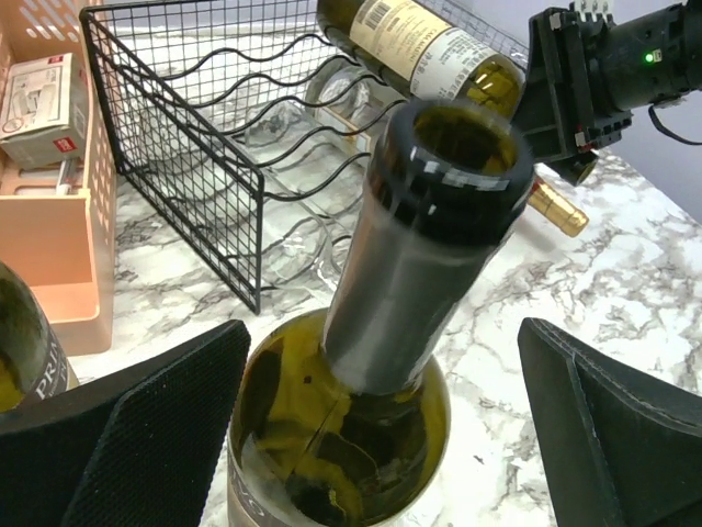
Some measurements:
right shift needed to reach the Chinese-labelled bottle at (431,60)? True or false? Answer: True
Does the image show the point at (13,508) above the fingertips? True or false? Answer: False.
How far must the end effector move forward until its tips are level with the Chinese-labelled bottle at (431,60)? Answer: 29.9 centimetres ahead.
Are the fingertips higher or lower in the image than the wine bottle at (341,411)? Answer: The fingertips are higher in the image.
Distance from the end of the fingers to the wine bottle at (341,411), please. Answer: Distance is 3.4 centimetres.
